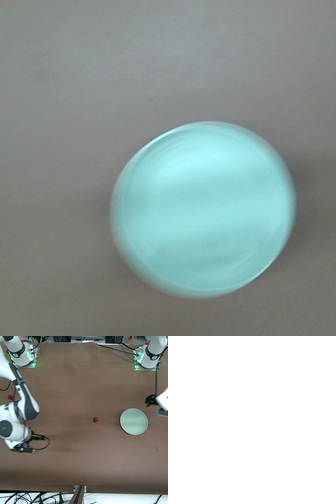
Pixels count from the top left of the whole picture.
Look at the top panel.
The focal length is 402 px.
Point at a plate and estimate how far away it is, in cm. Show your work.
Position in the image: (202, 210)
Opposite edges: (141, 147), (264, 270)
Span in pixels = √((264 − 141)² + (270 − 147)²) = 174 px
Real span ≈ 19.7 cm
Distance = focal length × real span ÷ span in pixels = 402 × 19.7 ÷ 174 = 45.5 cm
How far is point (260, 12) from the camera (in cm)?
42.8
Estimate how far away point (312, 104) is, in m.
0.450
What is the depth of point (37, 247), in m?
0.480
